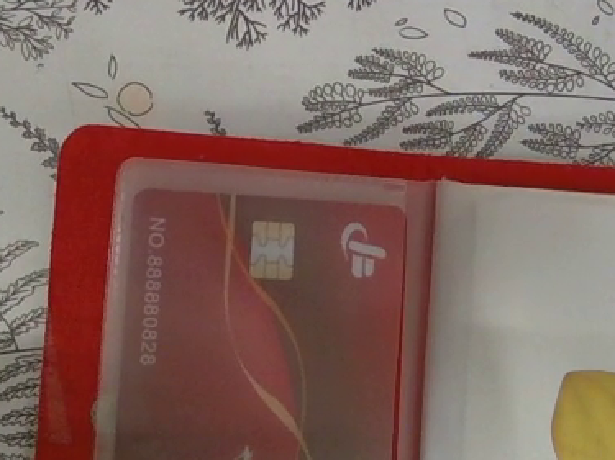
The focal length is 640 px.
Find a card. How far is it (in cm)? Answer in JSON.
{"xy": [255, 339], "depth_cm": 12.0}
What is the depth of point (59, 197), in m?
0.122
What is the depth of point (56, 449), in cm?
11.8
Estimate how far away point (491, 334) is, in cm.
13.4
